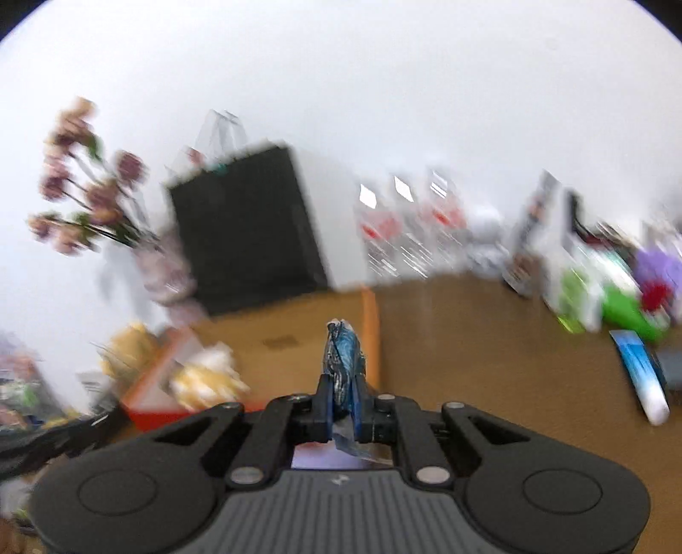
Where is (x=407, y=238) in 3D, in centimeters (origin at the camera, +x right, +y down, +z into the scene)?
(12.3, -13.0, 58.2)

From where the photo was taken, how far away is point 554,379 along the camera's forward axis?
11.72 inches

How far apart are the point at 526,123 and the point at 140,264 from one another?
2.782 ft

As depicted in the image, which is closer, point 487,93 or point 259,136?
point 487,93

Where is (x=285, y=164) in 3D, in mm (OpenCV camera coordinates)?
(-95, -241, 490)

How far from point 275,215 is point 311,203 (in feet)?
0.392

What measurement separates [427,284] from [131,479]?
59.2 centimetres

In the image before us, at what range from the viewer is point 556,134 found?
453 mm

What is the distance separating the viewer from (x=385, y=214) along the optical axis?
0.558 metres

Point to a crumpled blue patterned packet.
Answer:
[344,363]

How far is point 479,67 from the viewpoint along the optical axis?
1.388 ft

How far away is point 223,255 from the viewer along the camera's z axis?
56.2 centimetres

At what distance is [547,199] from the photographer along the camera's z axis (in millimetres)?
394

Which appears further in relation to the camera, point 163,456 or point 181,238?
point 181,238

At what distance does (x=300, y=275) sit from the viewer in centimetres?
56.1

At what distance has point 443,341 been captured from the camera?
0.426 metres

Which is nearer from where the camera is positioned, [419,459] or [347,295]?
[419,459]

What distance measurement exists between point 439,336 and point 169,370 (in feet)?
1.367

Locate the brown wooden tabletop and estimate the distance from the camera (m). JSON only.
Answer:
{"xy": [491, 341], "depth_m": 0.394}
